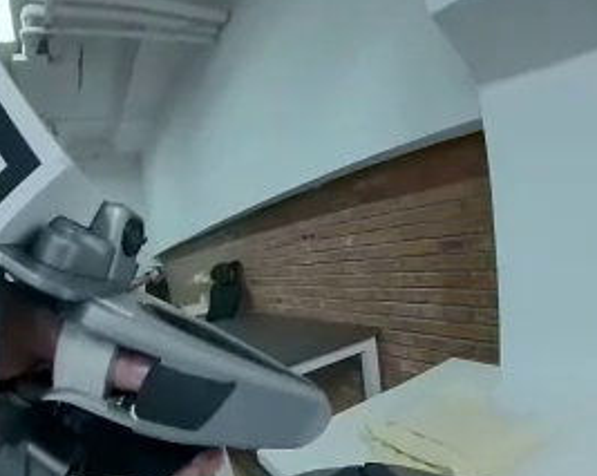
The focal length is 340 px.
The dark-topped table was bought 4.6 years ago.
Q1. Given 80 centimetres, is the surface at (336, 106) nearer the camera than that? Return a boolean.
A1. False

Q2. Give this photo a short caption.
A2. Gripper held in a brick-walled office

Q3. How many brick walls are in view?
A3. Just one

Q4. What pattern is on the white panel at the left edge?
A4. Black square marker pattern

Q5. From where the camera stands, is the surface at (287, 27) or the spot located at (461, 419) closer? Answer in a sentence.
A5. The nearer to the camera, of the surface at (287, 27) and the spot located at (461, 419), is the spot located at (461, 419).

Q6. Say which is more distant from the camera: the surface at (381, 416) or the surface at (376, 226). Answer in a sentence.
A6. Of the surface at (381, 416) and the surface at (376, 226), the more remote from the camera is the surface at (376, 226).

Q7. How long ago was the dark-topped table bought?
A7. It was bought 4.6 years ago.

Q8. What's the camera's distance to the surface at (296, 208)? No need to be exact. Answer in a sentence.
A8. From where the picture was taken, the surface at (296, 208) is about 189 centimetres away.

